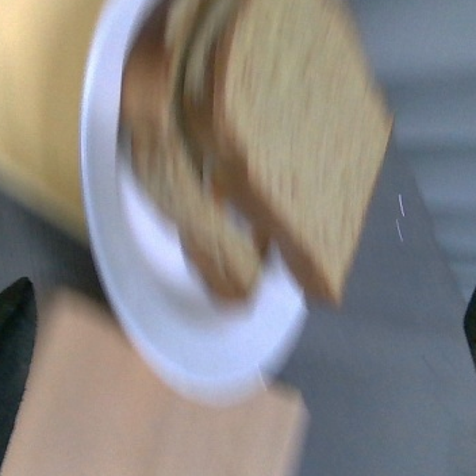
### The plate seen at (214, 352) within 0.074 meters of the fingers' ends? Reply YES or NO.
NO

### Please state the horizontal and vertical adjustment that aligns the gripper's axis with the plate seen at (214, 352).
left 0.002 meters, down 0.116 meters

